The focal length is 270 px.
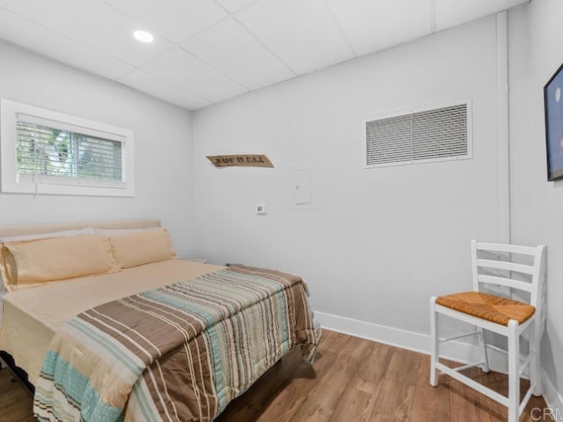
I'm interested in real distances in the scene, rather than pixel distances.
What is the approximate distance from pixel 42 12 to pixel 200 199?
228 cm

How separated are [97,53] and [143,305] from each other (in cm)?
224

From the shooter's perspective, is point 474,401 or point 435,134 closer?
point 474,401

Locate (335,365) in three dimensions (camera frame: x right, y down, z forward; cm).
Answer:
(42, 119, 213)

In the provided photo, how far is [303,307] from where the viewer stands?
2072mm

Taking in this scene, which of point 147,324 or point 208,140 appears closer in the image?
point 147,324

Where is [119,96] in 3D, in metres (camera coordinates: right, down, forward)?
(-1.76, -1.24, 2.91)

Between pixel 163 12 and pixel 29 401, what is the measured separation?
8.98 feet

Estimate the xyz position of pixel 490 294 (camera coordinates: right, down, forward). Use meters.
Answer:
(1.53, 0.61, 2.05)

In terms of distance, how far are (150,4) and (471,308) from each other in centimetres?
280

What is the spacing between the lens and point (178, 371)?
118 cm

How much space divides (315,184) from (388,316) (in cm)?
139

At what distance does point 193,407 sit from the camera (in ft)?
3.92

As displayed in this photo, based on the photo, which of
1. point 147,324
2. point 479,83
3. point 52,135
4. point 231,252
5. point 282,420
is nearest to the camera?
point 147,324

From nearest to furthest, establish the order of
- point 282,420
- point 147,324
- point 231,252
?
1. point 147,324
2. point 282,420
3. point 231,252

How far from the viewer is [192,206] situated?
375 cm

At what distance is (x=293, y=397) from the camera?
5.77 feet

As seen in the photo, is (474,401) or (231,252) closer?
(474,401)

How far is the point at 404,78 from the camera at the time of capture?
92.4 inches

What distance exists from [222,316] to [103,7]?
2.17 meters

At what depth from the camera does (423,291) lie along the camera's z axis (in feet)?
7.49

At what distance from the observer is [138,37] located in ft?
7.02

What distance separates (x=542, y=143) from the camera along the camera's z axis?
175cm
